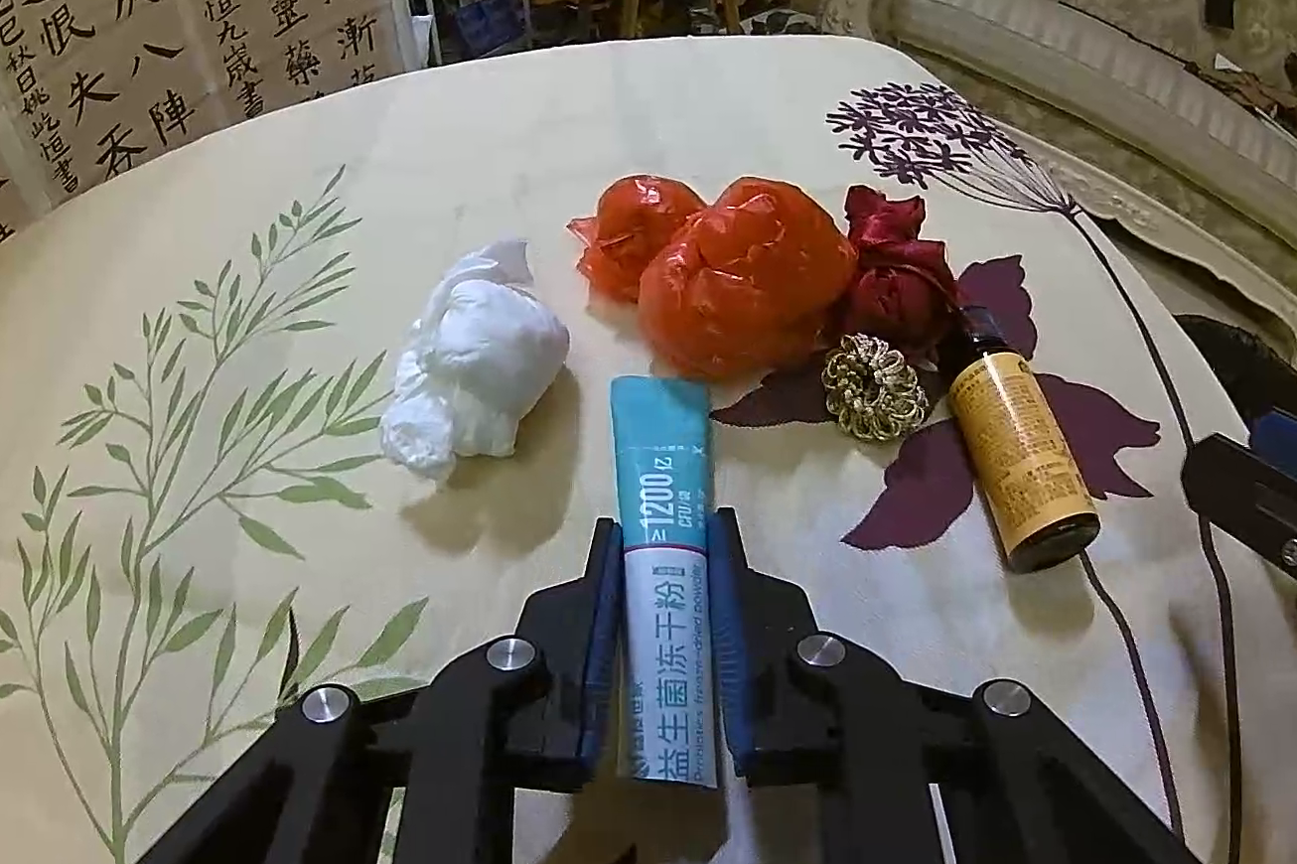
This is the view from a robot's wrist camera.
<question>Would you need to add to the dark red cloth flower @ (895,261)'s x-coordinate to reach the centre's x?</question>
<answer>no</answer>
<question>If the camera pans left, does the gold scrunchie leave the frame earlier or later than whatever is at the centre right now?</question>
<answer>earlier</answer>
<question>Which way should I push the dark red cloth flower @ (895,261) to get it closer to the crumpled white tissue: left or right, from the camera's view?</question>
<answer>left</answer>
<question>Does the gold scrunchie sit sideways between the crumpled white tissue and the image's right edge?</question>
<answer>yes</answer>
